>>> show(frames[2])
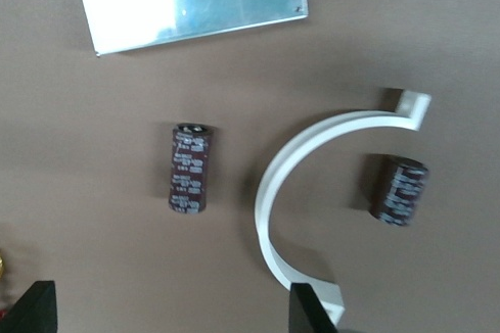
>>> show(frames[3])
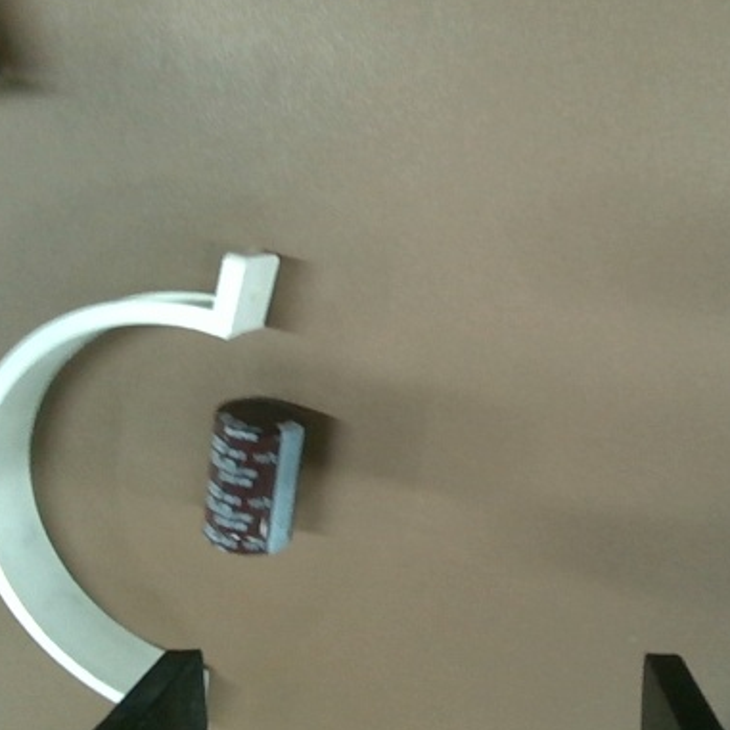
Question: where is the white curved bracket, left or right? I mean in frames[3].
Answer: left

